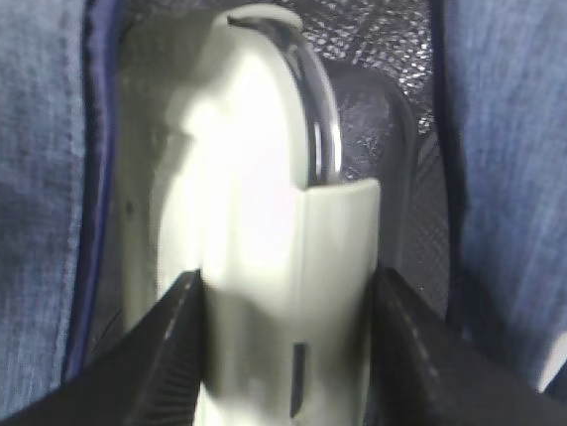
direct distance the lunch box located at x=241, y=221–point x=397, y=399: 0.044 metres
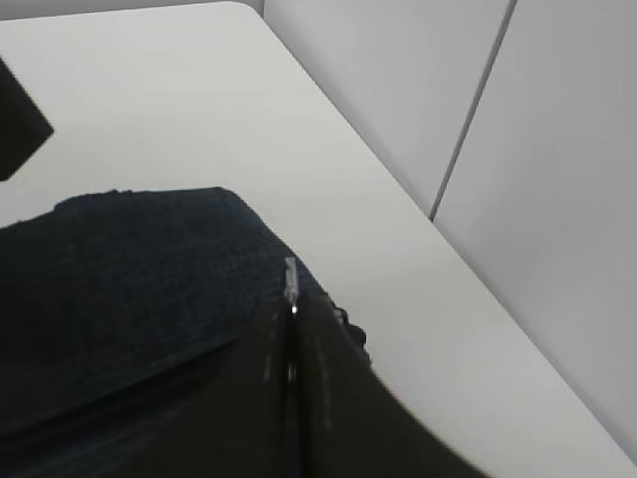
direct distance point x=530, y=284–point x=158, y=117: 0.341 metres
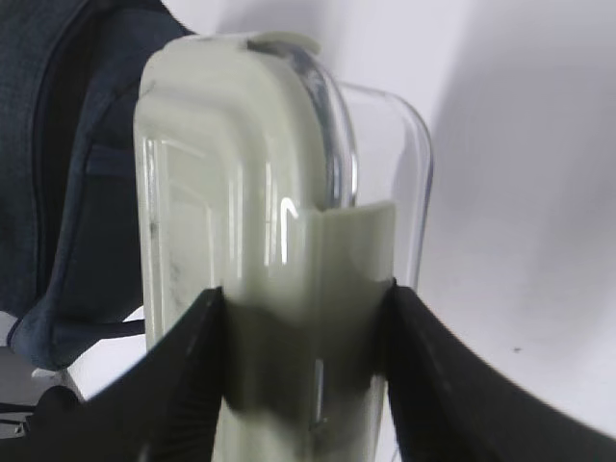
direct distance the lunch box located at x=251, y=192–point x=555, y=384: 0.186 metres
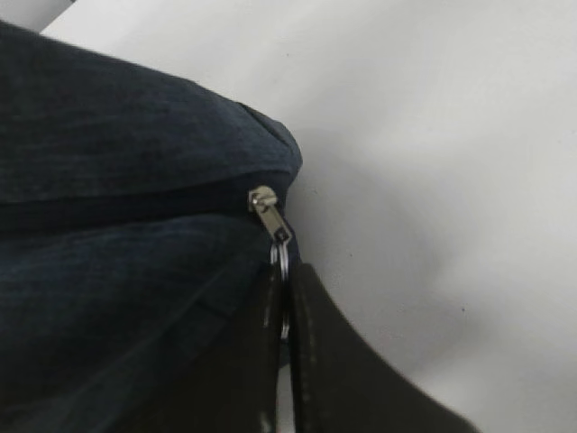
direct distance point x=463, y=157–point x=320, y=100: 0.102 metres
